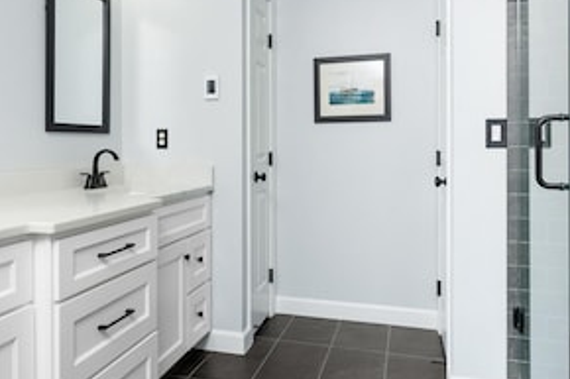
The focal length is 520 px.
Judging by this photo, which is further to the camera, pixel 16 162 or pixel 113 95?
pixel 113 95

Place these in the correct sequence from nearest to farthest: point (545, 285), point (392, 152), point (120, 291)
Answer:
1. point (120, 291)
2. point (545, 285)
3. point (392, 152)

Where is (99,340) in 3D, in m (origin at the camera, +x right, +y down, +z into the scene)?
(-0.60, 0.48, 1.64)

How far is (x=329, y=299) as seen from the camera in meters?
3.41

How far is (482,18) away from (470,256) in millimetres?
1012

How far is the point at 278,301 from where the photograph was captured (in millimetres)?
3468

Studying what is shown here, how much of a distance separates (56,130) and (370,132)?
6.13ft

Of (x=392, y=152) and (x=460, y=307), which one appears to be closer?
(x=460, y=307)

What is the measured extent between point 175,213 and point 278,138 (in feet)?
4.01

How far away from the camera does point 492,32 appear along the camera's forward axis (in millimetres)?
2251

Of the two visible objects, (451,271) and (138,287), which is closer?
(138,287)

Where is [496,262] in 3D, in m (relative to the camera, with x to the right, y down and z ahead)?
(0.87, 0.30, 2.31)

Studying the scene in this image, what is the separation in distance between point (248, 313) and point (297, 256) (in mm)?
708

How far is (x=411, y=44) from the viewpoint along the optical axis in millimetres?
3172

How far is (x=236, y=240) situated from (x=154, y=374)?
35.3 inches

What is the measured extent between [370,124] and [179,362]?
1.77 meters

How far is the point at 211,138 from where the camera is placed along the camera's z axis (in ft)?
8.97

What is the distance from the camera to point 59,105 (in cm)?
228

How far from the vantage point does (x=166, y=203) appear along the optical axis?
2.24 m

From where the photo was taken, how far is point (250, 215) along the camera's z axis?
9.49 ft

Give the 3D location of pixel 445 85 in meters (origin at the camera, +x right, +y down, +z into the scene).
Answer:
(0.75, -0.50, 2.52)

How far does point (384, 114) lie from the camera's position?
324 centimetres

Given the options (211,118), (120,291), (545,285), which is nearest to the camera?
(120,291)
